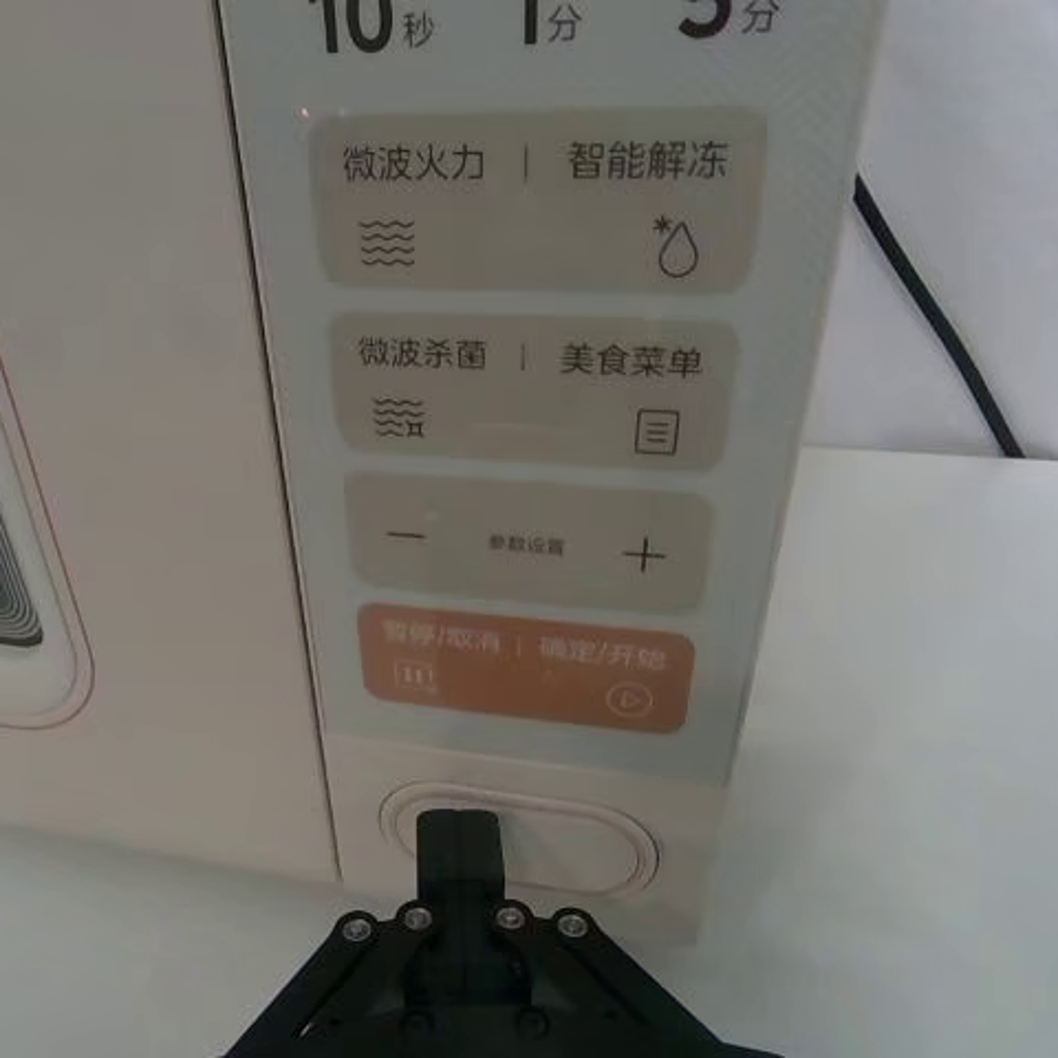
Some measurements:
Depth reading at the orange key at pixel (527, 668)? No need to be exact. About 16cm.
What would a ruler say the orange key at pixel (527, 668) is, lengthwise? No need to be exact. About 6cm.
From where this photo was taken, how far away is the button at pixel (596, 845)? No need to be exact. About 18cm.
